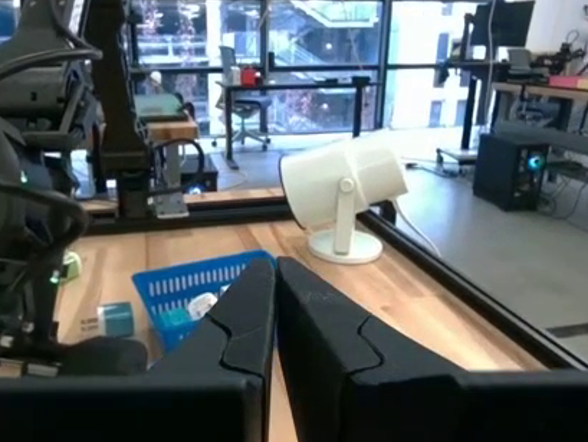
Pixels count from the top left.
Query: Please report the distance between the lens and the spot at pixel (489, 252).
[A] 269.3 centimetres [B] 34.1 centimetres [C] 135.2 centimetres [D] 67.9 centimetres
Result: A
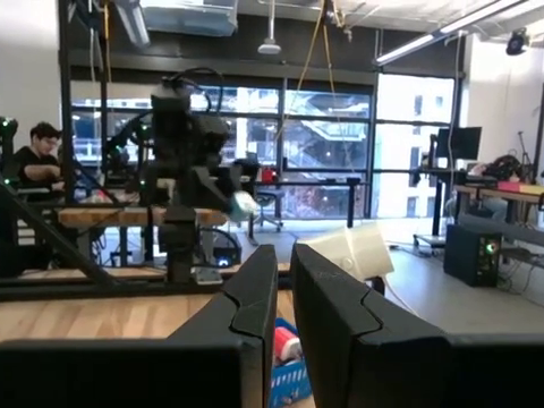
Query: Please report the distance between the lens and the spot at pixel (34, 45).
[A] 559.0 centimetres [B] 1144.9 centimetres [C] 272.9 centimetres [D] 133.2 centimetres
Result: C
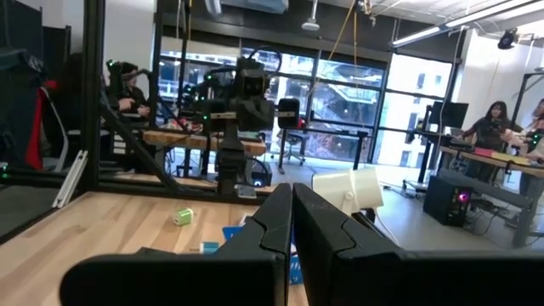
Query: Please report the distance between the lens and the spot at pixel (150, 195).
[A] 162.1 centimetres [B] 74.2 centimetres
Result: B
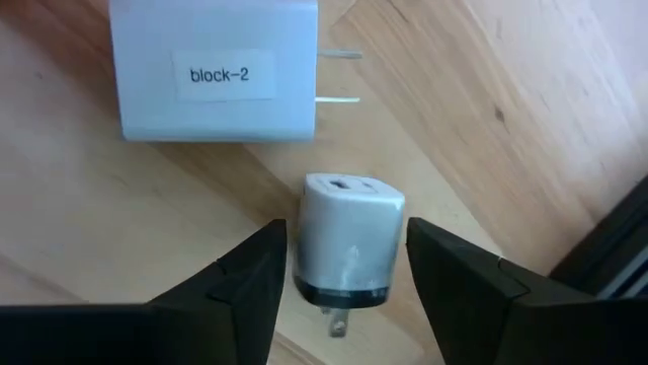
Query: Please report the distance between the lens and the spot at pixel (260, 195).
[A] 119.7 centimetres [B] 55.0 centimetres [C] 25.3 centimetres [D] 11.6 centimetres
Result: D
